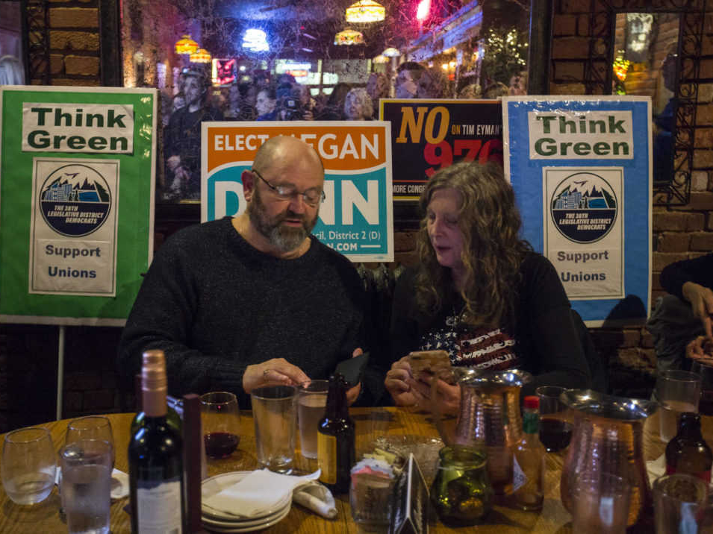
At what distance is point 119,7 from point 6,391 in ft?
6.39

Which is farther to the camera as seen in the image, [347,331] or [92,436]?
[347,331]

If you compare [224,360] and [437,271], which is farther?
[437,271]

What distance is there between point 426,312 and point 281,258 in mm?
519

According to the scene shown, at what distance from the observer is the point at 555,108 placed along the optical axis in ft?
9.13

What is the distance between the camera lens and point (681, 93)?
299cm

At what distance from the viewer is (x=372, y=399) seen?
5.87 feet

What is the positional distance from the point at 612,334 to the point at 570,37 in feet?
4.95

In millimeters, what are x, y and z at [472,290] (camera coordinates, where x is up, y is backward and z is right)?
(-74, -1887, 364)

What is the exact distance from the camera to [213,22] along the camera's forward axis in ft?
9.25

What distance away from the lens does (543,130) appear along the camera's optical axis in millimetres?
2773

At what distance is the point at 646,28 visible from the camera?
2.94 meters

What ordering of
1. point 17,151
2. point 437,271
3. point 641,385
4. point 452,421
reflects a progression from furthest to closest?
point 641,385
point 17,151
point 437,271
point 452,421

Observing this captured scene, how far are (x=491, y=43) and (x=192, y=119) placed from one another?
149 centimetres

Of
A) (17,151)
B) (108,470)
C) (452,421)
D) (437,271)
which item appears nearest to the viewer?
(108,470)

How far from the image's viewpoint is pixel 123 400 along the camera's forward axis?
2907mm

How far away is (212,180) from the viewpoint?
2647mm

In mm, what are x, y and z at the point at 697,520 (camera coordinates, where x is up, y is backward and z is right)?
(-326, -780, 438)

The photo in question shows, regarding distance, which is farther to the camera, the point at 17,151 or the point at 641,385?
the point at 641,385

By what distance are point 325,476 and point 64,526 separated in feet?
1.45

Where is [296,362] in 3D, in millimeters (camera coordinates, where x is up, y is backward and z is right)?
(-311, -1946, -193)

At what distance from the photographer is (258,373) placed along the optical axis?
61.4 inches

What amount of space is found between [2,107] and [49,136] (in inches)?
9.1
